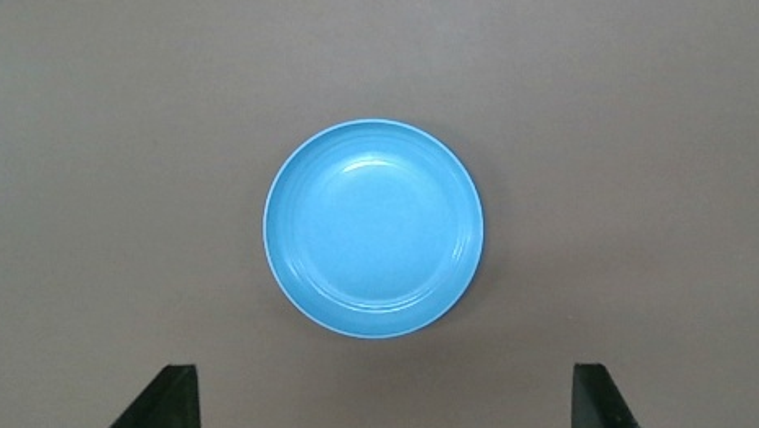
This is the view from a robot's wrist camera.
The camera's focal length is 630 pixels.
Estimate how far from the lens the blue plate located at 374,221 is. 585 mm
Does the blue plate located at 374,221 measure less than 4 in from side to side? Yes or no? no
